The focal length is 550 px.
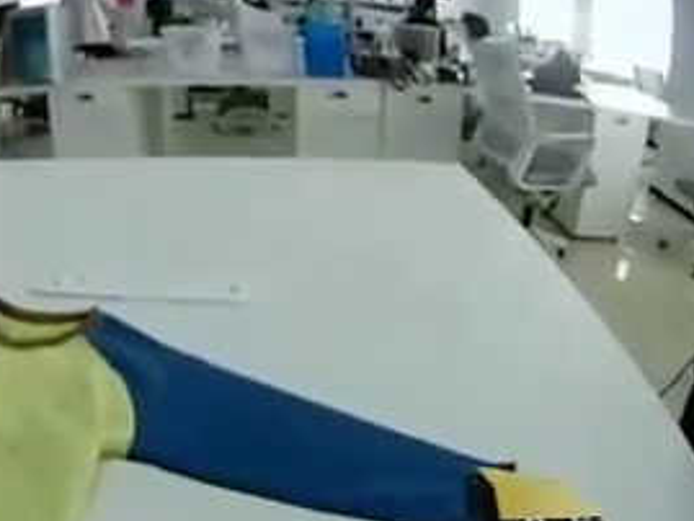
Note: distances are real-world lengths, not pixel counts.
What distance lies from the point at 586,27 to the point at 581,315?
6.691 metres

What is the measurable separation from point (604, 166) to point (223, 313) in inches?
106.12

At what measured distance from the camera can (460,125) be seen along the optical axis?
8.386 ft

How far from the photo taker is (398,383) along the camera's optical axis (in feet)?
1.739

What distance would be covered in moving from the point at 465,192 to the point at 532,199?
158.9 centimetres

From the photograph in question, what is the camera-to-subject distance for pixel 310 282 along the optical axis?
697mm

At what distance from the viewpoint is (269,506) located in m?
0.378

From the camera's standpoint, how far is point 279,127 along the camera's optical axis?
4691 mm

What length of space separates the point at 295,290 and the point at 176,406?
0.257 m

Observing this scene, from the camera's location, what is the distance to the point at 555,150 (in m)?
2.174

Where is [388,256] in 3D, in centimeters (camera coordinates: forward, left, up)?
(78.2, -6.0, 0.5)

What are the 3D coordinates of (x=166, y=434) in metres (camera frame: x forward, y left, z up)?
(0.418, 0.142, -0.146)

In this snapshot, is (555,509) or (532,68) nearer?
(555,509)

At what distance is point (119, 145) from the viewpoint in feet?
7.736

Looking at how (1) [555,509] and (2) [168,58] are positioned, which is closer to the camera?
(1) [555,509]

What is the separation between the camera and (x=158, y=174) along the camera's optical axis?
1.040 m

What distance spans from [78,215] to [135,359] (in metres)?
0.441

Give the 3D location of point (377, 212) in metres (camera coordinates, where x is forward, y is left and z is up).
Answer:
(0.929, -0.054, 0.079)

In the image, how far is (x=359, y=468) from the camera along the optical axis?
16.50 inches

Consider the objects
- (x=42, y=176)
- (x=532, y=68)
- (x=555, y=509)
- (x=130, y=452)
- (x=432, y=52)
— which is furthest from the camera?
(x=432, y=52)

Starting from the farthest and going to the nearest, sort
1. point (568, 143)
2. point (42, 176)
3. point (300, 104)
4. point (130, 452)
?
1. point (300, 104)
2. point (568, 143)
3. point (42, 176)
4. point (130, 452)

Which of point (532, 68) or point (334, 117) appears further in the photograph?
point (532, 68)

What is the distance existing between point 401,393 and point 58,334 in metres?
0.361
